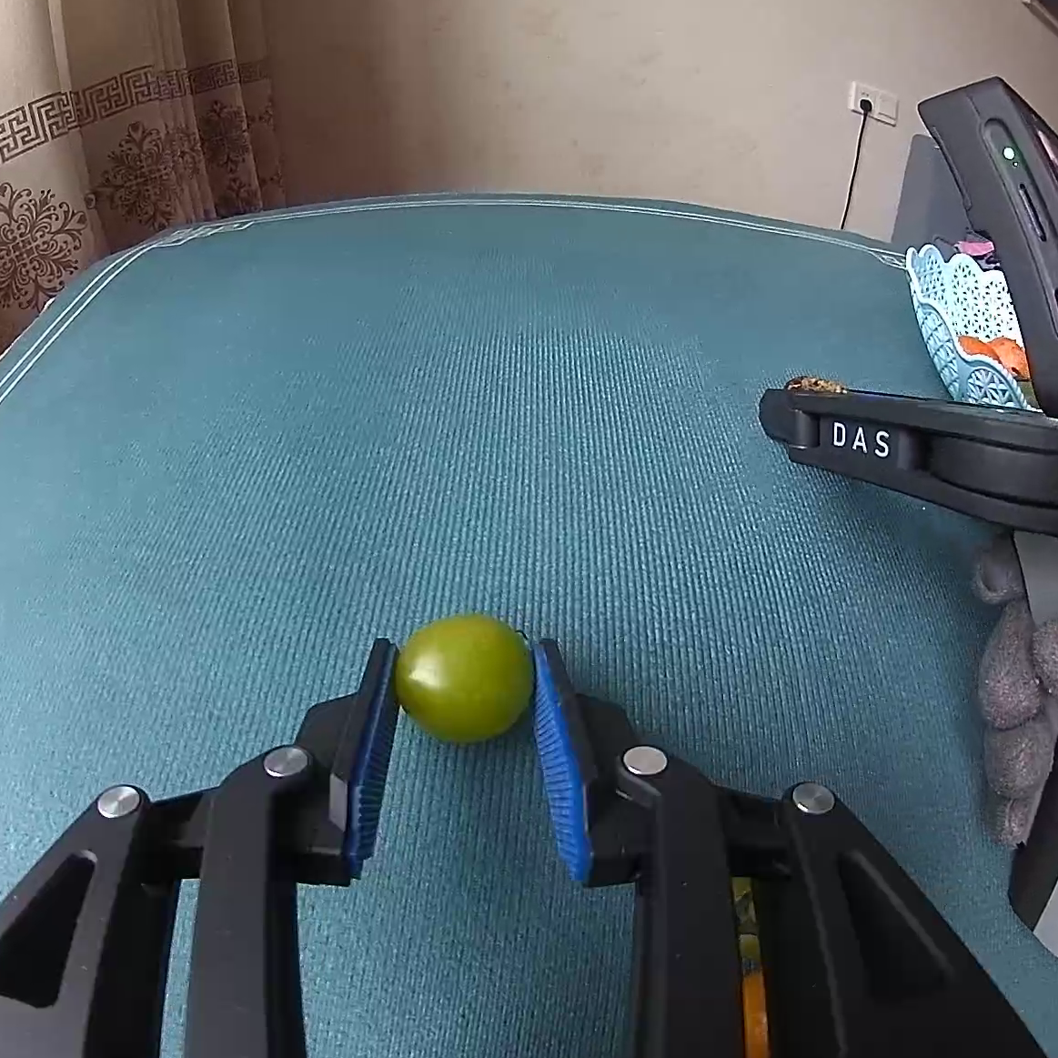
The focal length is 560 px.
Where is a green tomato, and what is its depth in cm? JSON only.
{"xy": [464, 670], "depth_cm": 10.8}
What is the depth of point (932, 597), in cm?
14.5
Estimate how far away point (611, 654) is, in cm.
14.3
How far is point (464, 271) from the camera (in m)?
0.29
